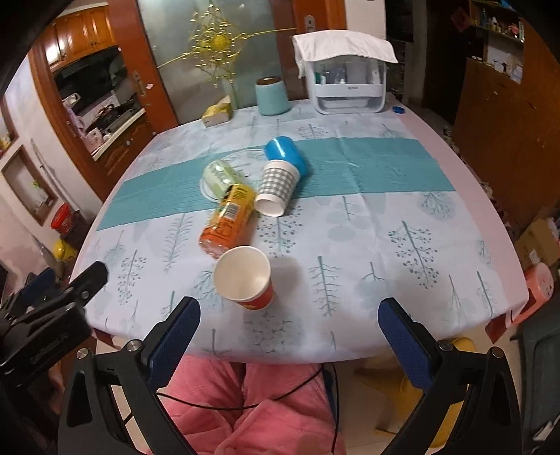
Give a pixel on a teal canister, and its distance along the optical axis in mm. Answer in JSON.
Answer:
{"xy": [272, 95], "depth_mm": 637}

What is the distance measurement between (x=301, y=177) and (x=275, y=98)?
41.9 centimetres

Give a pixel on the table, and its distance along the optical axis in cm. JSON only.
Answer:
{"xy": [385, 245], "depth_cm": 34.0}

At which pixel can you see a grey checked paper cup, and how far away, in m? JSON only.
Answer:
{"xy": [277, 187], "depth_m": 0.372}

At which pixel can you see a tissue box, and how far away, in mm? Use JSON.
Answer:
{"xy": [217, 114], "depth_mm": 706}

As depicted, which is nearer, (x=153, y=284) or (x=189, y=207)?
(x=153, y=284)

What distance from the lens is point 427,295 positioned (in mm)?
277

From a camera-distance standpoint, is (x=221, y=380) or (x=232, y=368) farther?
(x=232, y=368)

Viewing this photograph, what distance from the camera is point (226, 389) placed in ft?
1.058

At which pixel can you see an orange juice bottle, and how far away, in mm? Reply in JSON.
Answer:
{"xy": [228, 219], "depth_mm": 338}

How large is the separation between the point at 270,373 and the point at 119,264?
1.375 ft

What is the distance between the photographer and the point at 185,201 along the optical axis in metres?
0.480

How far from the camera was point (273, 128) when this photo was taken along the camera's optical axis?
636 millimetres

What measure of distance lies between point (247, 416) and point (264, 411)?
0.035m

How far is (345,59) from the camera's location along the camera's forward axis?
0.500 meters

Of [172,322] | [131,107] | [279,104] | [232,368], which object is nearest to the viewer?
[172,322]

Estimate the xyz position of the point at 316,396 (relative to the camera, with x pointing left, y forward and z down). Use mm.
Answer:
(-47, 287, 261)

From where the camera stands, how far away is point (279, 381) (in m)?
0.303

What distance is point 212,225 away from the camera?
0.328 metres

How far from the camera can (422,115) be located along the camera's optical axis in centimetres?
235.1

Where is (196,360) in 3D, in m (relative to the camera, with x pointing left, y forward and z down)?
(0.180, 0.343, 0.234)

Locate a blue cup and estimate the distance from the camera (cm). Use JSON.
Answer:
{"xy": [285, 154], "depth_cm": 42.7}

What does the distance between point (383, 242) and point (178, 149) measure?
74.5 centimetres
